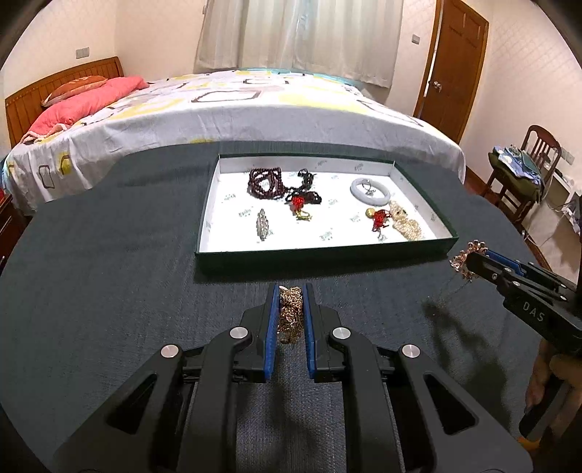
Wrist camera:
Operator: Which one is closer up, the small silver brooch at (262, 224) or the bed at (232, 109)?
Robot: The small silver brooch.
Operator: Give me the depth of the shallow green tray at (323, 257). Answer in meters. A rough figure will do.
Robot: 0.22 m.
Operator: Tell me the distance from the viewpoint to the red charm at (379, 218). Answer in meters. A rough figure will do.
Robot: 0.29 m.
